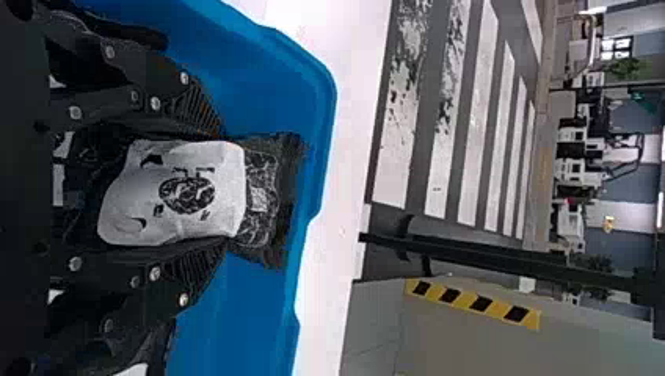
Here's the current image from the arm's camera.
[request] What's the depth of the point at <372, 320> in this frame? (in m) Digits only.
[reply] 2.030
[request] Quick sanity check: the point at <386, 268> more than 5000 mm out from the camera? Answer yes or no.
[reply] No
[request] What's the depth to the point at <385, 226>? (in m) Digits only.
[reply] 2.060
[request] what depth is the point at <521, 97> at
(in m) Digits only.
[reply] 4.784
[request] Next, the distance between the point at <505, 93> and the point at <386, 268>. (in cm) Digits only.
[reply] 311.9
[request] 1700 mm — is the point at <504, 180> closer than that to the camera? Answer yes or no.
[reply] No
